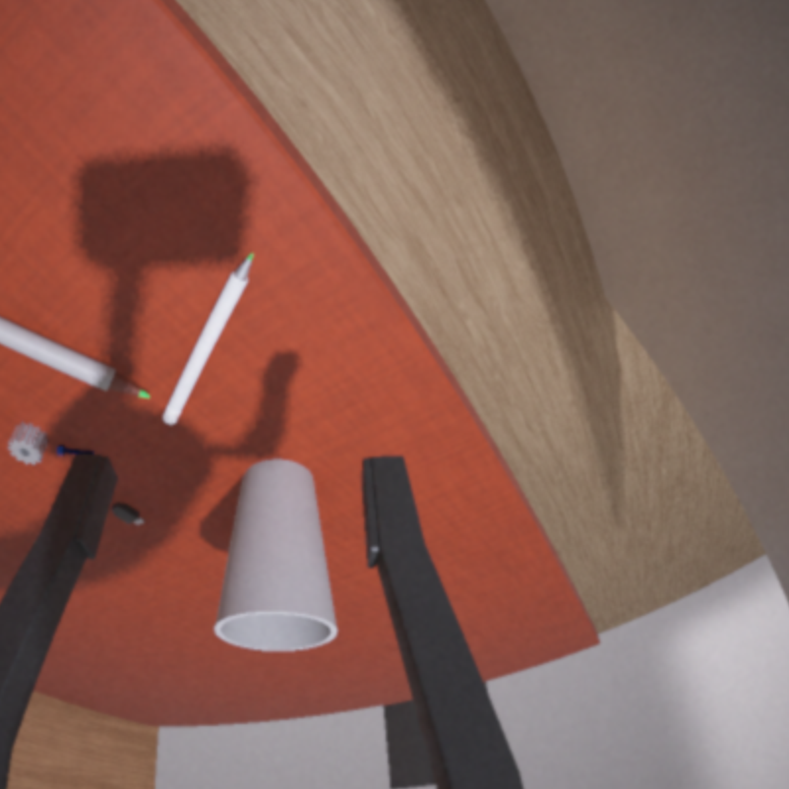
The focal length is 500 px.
Should you shift left or right to be lined up with the plug at column 126, row 512? -> left
Quick one: lateral offset from the jaws to the gear at column 28, row 443 in centimetres? Digits only. Count right as positive. -> -15.5
fingers to the cup at column 276, row 563 how far
Report lengths in centimetres. Digits only. -> 13.6
How much lateral travel brings the tool tip in line with the marker at column 44, row 351 in centimetres? Digits only. Positive means right. -> -11.6
What's the left-right separation from the fingertips to the pen at column 207, row 339 in centimetres? Digits only. Positive means right. -> -2.9
Project the fingertip-to-marker at column 44, row 351 vector onto the approach axis: how long is it in centimetres? Digits only. -> 10.1
